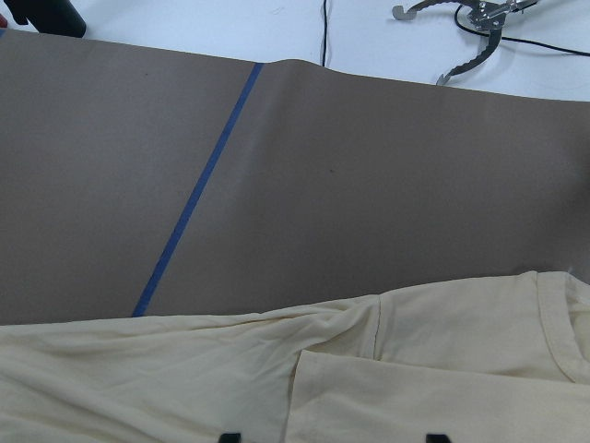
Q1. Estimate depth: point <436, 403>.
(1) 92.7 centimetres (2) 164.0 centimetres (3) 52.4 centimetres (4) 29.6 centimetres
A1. (4) 29.6 centimetres

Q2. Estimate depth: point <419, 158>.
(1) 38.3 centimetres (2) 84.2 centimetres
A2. (1) 38.3 centimetres

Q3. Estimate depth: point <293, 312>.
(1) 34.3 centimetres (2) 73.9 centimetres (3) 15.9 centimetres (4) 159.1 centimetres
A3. (1) 34.3 centimetres

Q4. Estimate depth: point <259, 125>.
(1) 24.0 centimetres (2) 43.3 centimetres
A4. (2) 43.3 centimetres

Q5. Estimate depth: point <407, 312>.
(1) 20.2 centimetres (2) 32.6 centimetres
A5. (2) 32.6 centimetres

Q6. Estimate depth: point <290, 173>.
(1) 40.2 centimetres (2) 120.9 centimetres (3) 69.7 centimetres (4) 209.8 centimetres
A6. (1) 40.2 centimetres

